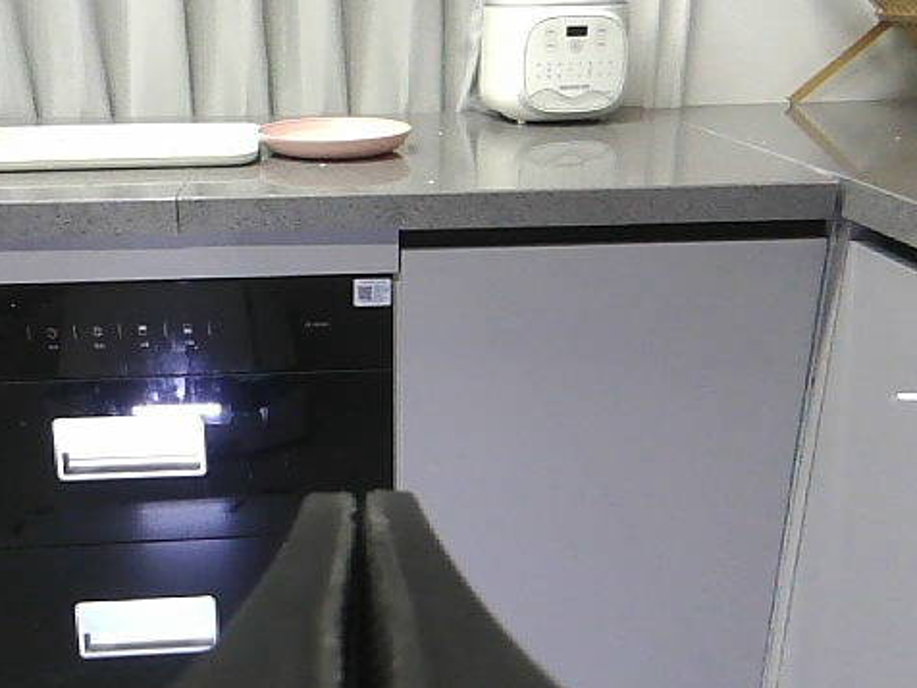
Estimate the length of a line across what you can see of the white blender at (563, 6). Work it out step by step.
True size: about 20.0 cm
Edge pixels: (486, 6), (627, 6)
Size in pixels = 627 - 486 = 141 px
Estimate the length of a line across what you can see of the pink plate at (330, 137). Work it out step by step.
True size: about 17.7 cm
Edge pixels: (261, 137), (405, 137)
Size in pixels = 405 - 261 = 144 px
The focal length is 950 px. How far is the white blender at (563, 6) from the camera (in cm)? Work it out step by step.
Depth = focal length * true size / size in pixels = 950 * 20.0 / 141 = 134.8 cm
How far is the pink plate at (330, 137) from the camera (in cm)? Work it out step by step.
Depth = focal length * true size / size in pixels = 950 * 17.7 / 144 = 116.8 cm
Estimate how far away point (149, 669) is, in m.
1.18
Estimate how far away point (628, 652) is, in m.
1.21
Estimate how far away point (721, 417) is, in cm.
109.4
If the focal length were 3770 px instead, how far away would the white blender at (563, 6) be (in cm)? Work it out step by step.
Depth = focal length * true size / size in pixels = 3770 * 20.0 / 141 = 534.8 cm
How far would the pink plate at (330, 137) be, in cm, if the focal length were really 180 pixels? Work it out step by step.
Depth = focal length * true size / size in pixels = 180 * 17.7 / 144 = 22.1 cm
